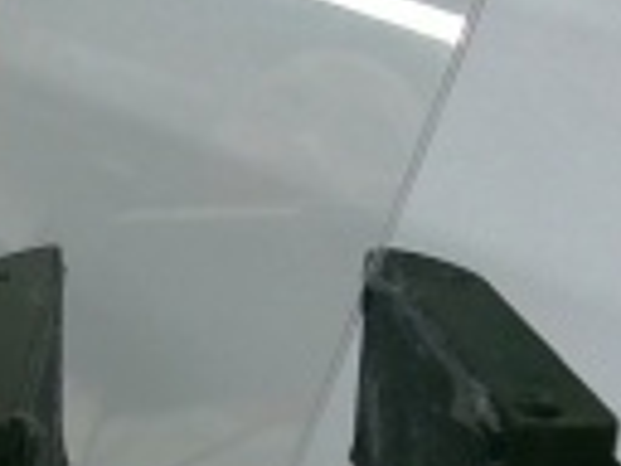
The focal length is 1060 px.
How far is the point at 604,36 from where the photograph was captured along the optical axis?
0.370 metres

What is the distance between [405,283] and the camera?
9.9 cm

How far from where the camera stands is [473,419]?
8.0cm

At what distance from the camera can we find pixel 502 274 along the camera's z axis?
30.9 cm

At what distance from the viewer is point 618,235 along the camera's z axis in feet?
1.053

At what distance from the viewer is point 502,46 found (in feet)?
1.198
